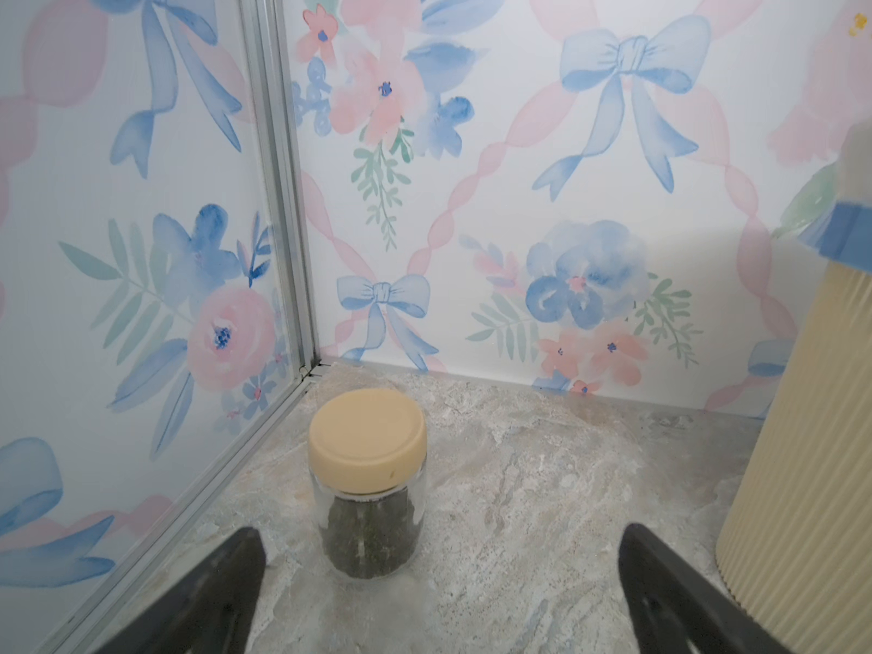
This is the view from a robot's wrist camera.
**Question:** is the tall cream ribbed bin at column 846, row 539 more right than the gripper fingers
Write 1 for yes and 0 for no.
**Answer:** 1

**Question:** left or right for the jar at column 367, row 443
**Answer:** Left.

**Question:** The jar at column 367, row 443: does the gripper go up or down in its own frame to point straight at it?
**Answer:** Down.

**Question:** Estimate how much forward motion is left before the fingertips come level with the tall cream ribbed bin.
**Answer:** Approx. 6.7 cm.

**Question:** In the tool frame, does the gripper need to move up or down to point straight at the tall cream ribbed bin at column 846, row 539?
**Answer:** Down.

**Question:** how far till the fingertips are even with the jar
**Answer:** Approx. 12.0 cm.

